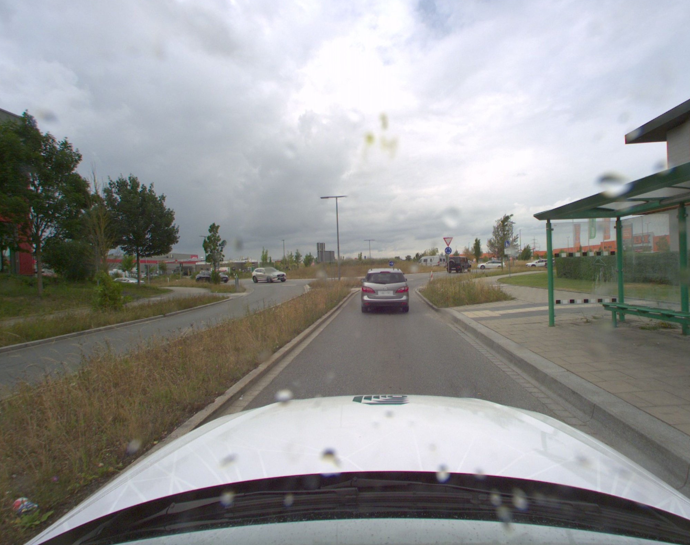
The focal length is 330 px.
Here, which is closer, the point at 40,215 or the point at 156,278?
the point at 40,215

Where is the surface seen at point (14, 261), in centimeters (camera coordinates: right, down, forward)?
(-2169, -74, 2429)

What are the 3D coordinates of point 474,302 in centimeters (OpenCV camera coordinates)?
(492, 110, 1214)

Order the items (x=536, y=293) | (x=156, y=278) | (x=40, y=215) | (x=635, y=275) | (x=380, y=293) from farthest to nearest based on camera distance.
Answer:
(x=156, y=278) > (x=40, y=215) > (x=635, y=275) > (x=536, y=293) > (x=380, y=293)

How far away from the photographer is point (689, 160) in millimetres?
3247

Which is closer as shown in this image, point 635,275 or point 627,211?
point 627,211

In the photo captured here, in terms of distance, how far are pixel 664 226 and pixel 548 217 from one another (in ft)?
6.21

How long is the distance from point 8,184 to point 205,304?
450 inches

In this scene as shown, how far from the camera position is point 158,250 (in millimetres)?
26380

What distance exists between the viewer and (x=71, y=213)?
20.5 metres

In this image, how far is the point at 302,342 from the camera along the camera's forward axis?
736 cm

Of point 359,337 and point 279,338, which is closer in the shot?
point 279,338

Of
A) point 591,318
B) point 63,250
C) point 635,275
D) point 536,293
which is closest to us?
point 591,318

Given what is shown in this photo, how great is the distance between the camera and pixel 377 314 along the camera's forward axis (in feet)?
37.5

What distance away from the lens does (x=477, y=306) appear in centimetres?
1079

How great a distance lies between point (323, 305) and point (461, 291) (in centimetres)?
640

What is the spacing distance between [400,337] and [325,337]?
1745 mm

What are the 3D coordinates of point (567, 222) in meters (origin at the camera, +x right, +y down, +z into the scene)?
(4.80, -1.05, 6.72)

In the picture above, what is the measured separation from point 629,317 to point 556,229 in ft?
8.22

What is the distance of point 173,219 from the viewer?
27749mm

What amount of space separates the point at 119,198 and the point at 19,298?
9.00 metres

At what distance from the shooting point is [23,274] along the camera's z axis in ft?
81.0

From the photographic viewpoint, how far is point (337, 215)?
87.7 ft
